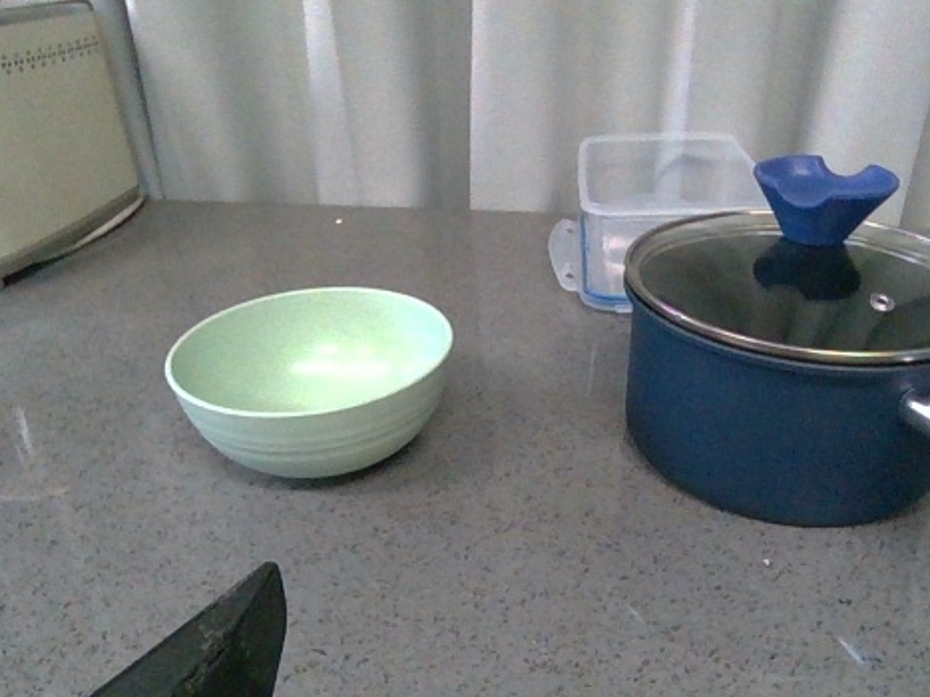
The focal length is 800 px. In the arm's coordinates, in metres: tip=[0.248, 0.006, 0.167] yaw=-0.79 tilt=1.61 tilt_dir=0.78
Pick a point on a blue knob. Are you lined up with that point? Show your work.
Blue knob: at (819, 204)
Spot straight below the gripper: below the picture
Error right in the picture ≈ 0.113 m
Error up in the picture ≈ 0.259 m
Picture right, in the arm's axes = (cos(yaw), sin(yaw)) = (cos(-0.79), sin(-0.79)) = (0.704, -0.710)
Picture up, in the arm's axes = (-sin(yaw), cos(yaw)) = (0.710, 0.704)
Move = error right × picture right + error up × picture up = 0.113 × (0.704, -0.710) + 0.259 × (0.710, 0.704) = (0.263, 0.102) m
Target = tip + move = (0.248, 0.006) + (0.263, 0.102) = (0.511, 0.108) m
Distance to move = √(0.263² + 0.102²) = 0.282 m
Lined up (within 0.02 m)? 0.282 ≥ 0.02, so no
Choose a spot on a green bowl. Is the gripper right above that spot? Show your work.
Green bowl: at (311, 383)
Spot straight below the gripper: below the picture
Error right in the picture ≈ -0.136 m
Error up in the picture ≈ 0.320 m
Picture right, in the arm's axes = (cos(yaw), sin(yaw)) = (cos(-0.79), sin(-0.79)) = (0.704, -0.710)
Picture up, in the arm's axes = (-sin(yaw), cos(yaw)) = (0.710, 0.704)
Move = error right × picture right + error up × picture up = -0.136 × (0.704, -0.710) + 0.320 × (0.710, 0.704) = (0.131, 0.322) m
Target = tip + move = (0.248, 0.006) + (0.131, 0.322) = (0.379, 0.328) m
Distance to move = √(0.131² + 0.322²) = 0.348 m
Lined up (within 0.02 m)? 0.348 ≥ 0.02, so no
